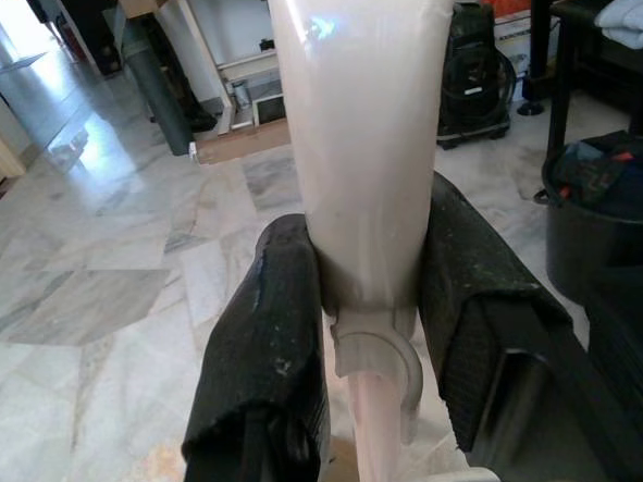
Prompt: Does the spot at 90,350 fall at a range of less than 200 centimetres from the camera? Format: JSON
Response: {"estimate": true}

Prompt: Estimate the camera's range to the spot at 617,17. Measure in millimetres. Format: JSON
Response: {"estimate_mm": 890}

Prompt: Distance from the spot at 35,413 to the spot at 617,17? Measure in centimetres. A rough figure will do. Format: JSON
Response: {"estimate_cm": 159}

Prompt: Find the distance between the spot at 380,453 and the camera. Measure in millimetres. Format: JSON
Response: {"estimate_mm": 110}

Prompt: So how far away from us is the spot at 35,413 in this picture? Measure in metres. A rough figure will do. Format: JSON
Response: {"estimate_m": 1.10}

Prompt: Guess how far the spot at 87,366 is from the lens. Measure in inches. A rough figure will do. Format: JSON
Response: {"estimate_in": 46}

